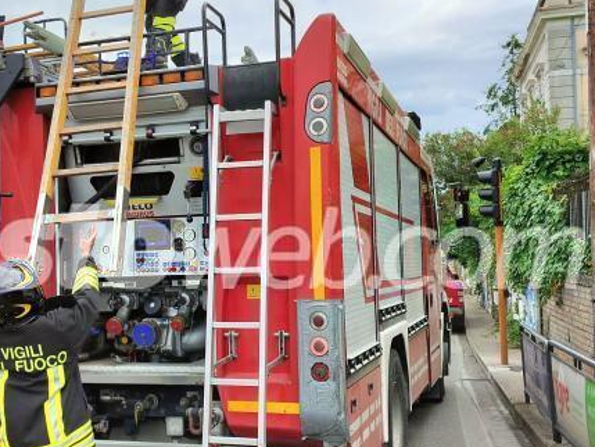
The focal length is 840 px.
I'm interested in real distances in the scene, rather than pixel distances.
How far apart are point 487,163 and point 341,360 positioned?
33.7ft

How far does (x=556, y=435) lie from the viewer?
772 cm

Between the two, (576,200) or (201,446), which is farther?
(576,200)

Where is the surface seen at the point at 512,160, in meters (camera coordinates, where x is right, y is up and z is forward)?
(6.78, 2.00, 27.60)

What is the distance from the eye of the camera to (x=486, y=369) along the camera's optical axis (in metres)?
14.6

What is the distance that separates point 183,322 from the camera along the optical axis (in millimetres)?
5096

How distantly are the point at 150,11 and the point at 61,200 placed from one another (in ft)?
5.35

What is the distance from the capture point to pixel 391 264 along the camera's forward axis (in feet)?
21.9

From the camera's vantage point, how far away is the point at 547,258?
14.1 meters

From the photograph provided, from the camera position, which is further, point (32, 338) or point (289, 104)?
point (289, 104)

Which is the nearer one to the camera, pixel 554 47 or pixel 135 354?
pixel 135 354

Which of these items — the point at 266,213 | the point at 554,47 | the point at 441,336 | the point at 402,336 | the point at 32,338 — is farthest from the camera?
the point at 554,47

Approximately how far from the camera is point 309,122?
4.72 metres

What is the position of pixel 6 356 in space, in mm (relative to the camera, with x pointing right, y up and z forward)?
(-1450, -660, 4072)

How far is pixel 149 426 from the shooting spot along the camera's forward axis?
203 inches

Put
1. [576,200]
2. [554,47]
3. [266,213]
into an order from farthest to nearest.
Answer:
1. [554,47]
2. [576,200]
3. [266,213]

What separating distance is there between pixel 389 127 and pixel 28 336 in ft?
12.0

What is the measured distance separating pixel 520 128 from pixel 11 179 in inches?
980

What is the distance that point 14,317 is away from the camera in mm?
4015

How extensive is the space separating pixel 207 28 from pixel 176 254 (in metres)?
1.45

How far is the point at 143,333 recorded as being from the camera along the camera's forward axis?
5.04m

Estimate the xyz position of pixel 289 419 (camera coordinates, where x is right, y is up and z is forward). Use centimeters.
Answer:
(-5, -108, 463)

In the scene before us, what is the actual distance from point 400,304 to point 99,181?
269cm
